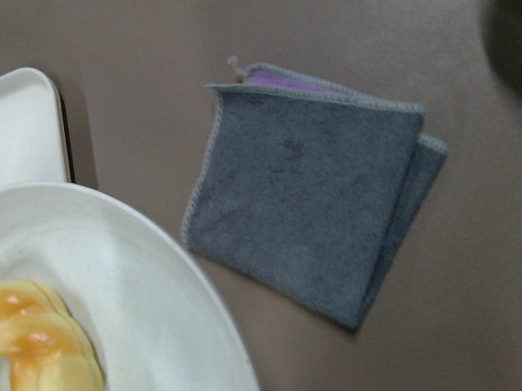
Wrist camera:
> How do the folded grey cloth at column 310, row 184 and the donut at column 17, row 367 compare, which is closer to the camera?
The donut
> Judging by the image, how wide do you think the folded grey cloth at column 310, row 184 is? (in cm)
~13.8cm
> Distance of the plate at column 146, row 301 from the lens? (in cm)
~17.5cm
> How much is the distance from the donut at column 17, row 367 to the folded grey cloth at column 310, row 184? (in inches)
~7.1in
